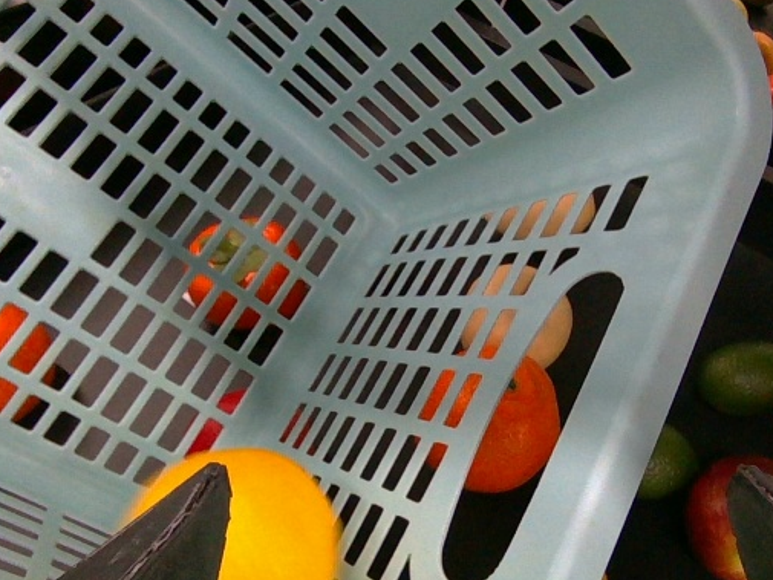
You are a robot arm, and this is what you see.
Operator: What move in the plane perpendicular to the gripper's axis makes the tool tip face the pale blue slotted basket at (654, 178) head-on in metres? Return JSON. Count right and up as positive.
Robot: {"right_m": 0.072, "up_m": 0.016}
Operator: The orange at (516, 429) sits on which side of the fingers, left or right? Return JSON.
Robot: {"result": "right"}
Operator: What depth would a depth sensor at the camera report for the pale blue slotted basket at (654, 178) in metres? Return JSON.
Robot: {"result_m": 0.213}
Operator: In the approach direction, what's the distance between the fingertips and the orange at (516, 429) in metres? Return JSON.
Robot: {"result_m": 0.232}
